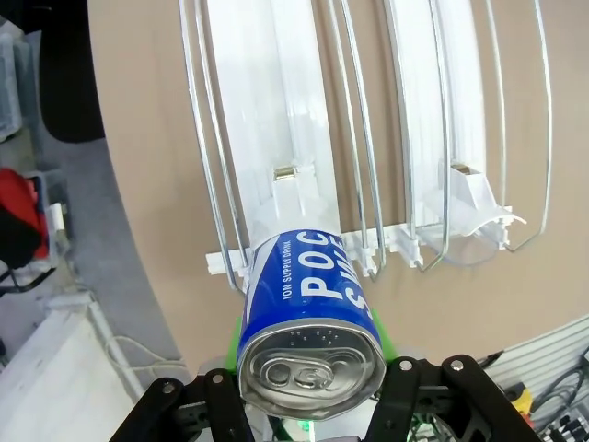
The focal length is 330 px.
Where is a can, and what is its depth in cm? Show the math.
Position in the image: (311, 361)
Opposite edges: (242, 324), (375, 324)
Size in pixels = 375 - 242 = 133 px
True size: about 4.5 cm
Depth = focal length * true size / size in pixels = 330 * 4.5 / 133 = 11.2 cm
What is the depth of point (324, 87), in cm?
20.0
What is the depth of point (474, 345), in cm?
30.0
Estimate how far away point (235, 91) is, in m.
0.194
